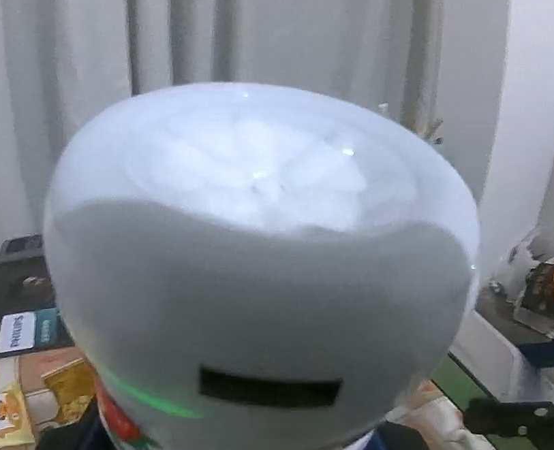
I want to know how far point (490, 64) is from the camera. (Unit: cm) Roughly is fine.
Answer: 113 cm
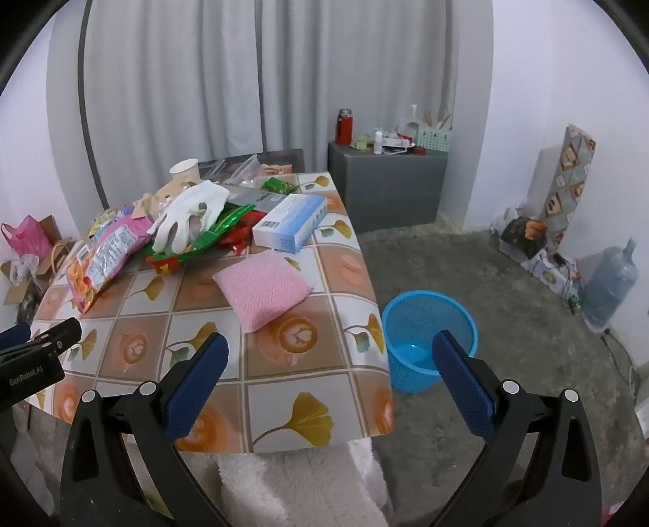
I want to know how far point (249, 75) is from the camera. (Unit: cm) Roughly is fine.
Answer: 79 cm
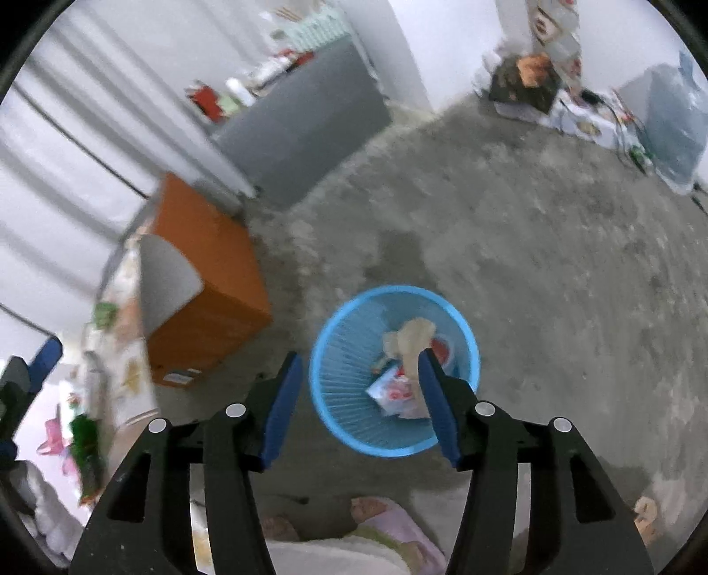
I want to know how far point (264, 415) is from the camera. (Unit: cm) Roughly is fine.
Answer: 8 cm
